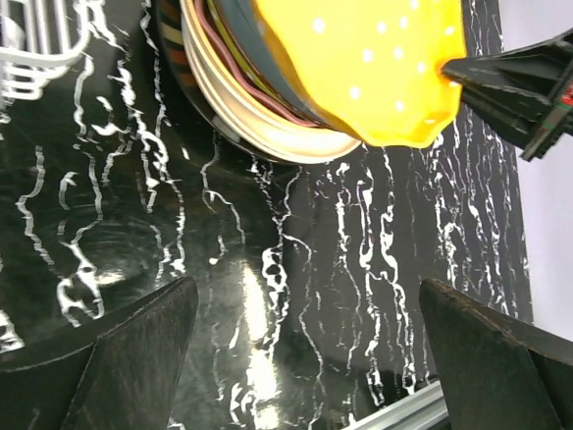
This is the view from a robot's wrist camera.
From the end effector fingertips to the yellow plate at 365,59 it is 167 millimeters.
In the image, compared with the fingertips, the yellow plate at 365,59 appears higher.
